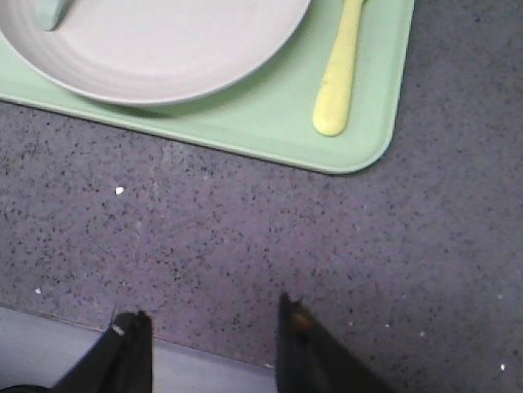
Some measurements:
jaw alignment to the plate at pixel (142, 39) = Left: 46 mm, up: 57 mm.
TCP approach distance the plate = 268 mm.
